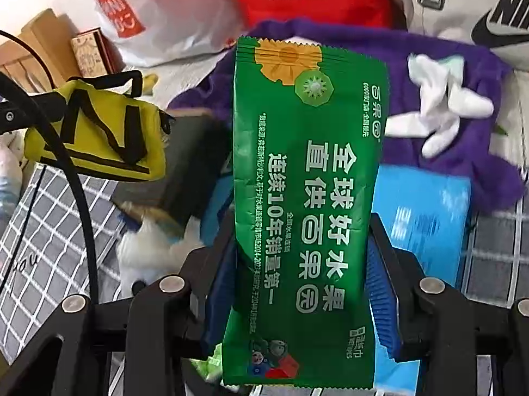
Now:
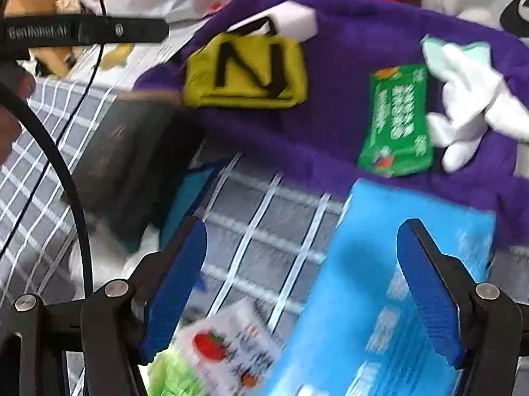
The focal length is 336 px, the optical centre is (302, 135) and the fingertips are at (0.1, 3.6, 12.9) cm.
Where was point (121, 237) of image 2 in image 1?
[167, 232]
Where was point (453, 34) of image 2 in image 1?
[433, 51]
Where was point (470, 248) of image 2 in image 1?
[453, 215]
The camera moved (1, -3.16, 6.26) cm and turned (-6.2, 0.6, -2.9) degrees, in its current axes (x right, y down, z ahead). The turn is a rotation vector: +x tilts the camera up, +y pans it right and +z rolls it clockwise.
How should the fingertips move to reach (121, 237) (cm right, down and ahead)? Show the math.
In image 1: (167, 232)
Lens distortion: too large to triangulate
Depth by eye: about 21.5 cm
Right of the camera: about -13.4 cm
Down from the camera: about 7.5 cm
From the fingertips = (right, down, depth) - fingertips = (-13.4, 7.5, 21.5) - (0.1, 3.6, 12.9) = (-13.5, 3.9, 8.6) cm
Between the fingers? no
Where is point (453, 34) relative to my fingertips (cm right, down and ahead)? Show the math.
In image 1: (433, 51)
Lens distortion: too large to triangulate
Depth by eye: about 30.1 cm
Right of the camera: about 15.0 cm
Down from the camera: about -10.2 cm
From the fingertips = (right, down, depth) - fingertips = (15.0, -10.2, 30.1) - (0.1, 3.6, 12.9) = (14.9, -13.8, 17.2) cm
Between the fingers? no
